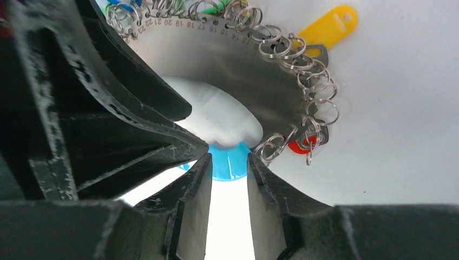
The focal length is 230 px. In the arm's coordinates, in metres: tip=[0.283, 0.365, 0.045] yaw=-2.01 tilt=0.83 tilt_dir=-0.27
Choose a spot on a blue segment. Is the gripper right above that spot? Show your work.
Blue segment: pixel (228, 159)
Going straight down, the gripper lands at: (237, 148)
Gap right in the picture ≈ -0.007 m
Gap up in the picture ≈ -0.009 m
Picture right, in the arm's axes = (cos(yaw), sin(yaw)) = (cos(-2.01), sin(-2.01)) = (-0.425, -0.905)
Picture up, in the arm's axes = (-sin(yaw), cos(yaw)) = (0.905, -0.425)
Move = gap right × picture right + gap up × picture up = -0.007 × (-0.425, -0.905) + (-0.009) × (0.905, -0.425) = (-0.005, 0.010) m
New position = tip + move = (0.283, 0.365) + (-0.005, 0.010) = (0.278, 0.375) m
Distance to move = √((-0.005)² + 0.010²) = 0.011 m
Lined up (within 0.02 m)? 0.011 < 0.02, so yes
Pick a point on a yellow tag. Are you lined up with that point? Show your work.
Yellow tag: pixel (335, 25)
Going straight down, the gripper lands at: (237, 148)
Gap right in the picture ≈ 0.072 m
Gap up in the picture ≈ 0.091 m
Picture right, in the arm's axes = (cos(yaw), sin(yaw)) = (cos(-2.01), sin(-2.01)) = (-0.425, -0.905)
Picture up, in the arm's axes = (-sin(yaw), cos(yaw)) = (0.905, -0.425)
Move = gap right × picture right + gap up × picture up = 0.072 × (-0.425, -0.905) + 0.091 × (0.905, -0.425) = (0.052, -0.104) m
New position = tip + move = (0.283, 0.365) + (0.052, -0.104) = (0.335, 0.261) m
Distance to move = √(0.052² + (-0.104)²) = 0.116 m
Lined up (within 0.02 m)? 0.116 ≥ 0.02, so no
